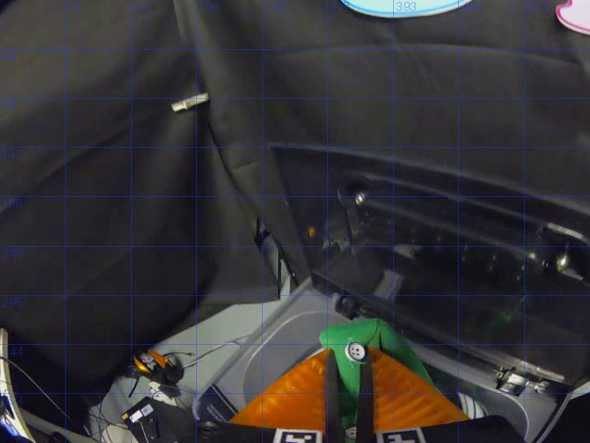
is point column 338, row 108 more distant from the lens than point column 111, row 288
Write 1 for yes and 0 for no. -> 0
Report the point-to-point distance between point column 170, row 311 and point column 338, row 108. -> approx. 95 cm
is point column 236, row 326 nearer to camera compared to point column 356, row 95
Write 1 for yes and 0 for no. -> 0
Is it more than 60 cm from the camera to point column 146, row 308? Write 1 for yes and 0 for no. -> 1
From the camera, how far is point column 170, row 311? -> approx. 100 cm
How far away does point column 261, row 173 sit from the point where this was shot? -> approx. 87 cm
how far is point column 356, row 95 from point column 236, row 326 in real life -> approx. 90 cm
